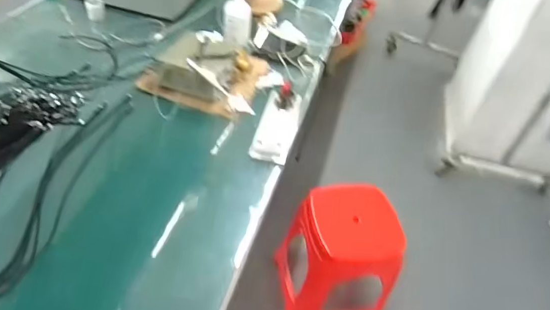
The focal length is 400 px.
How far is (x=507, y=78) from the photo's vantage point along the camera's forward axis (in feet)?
5.691

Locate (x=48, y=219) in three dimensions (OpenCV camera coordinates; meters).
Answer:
(-0.441, 0.126, 0.769)

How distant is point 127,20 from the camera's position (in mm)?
1384

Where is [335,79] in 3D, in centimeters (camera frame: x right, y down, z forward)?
(37.3, -46.6, 249.5)

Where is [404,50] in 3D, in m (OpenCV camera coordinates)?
(0.823, -0.664, 2.579)

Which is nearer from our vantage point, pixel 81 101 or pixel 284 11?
pixel 81 101

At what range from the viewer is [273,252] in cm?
155.7

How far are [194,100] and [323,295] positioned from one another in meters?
0.708

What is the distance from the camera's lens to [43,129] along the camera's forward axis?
930mm

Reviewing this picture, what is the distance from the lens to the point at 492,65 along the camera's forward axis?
1819mm

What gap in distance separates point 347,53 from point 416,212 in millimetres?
1084

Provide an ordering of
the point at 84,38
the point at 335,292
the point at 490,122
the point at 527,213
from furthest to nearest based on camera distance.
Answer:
the point at 527,213
the point at 490,122
the point at 335,292
the point at 84,38

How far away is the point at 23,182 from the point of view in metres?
0.816

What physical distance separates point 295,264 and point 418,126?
1.396 metres

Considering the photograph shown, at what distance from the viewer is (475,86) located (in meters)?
1.925

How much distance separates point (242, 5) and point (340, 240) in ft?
2.600

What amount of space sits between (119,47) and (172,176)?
0.421 meters

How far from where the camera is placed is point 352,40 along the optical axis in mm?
2474

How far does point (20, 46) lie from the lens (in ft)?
3.889

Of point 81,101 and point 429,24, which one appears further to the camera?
point 429,24

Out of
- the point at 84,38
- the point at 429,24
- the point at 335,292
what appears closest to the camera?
the point at 84,38

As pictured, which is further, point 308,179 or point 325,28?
point 308,179

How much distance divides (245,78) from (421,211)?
1.806 meters
